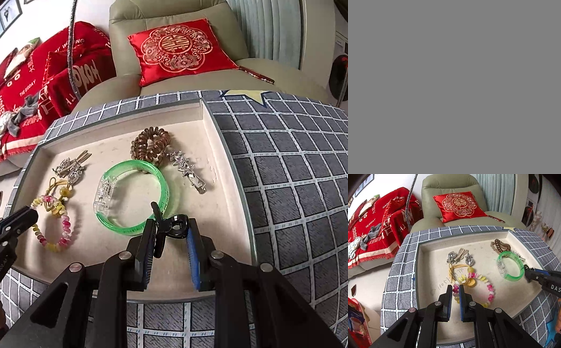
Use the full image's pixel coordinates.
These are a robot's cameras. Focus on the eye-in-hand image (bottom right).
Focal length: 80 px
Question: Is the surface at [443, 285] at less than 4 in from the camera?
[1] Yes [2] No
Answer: 2

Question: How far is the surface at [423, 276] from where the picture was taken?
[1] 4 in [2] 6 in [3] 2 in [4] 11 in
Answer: 2

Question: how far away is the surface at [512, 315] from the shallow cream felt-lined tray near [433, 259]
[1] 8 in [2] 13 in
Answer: 1

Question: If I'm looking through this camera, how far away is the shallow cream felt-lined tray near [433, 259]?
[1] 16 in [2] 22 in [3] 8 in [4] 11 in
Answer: 3

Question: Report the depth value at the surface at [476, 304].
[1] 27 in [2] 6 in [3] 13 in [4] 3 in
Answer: 4

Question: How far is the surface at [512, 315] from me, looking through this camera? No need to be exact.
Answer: 4 in.

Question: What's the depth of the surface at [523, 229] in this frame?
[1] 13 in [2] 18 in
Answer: 1

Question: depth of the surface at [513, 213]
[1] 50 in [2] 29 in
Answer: 2

